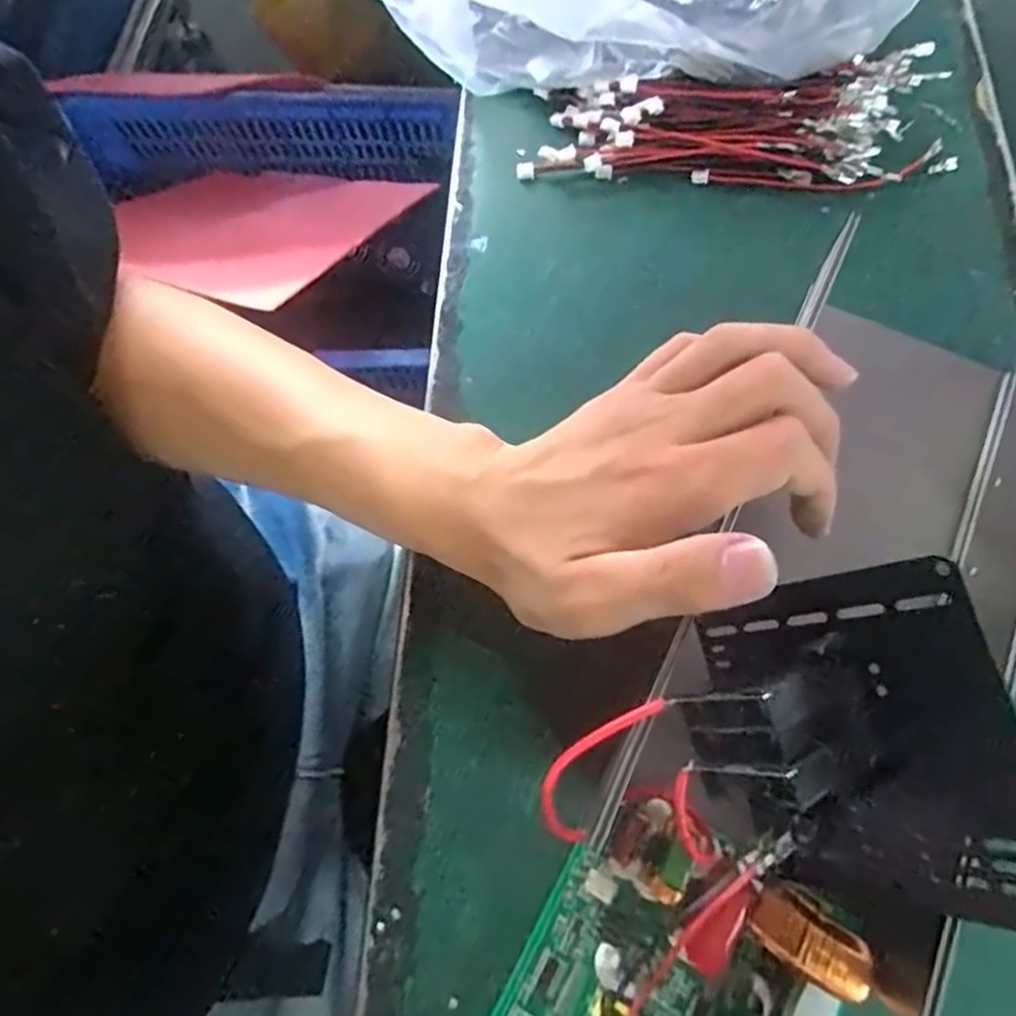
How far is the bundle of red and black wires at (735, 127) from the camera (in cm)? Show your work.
Edges: (518, 163), (900, 118)
Physical size ≈ 19.3 cm
Size in pixels = sqrt((900 - 518)^2 + (163 - 118)^2) = 385 px
Focal length ≈ 720 px
Depth = focal length * physical size / size in pixels = 720 * 19.3 / 385 = 36.1 cm
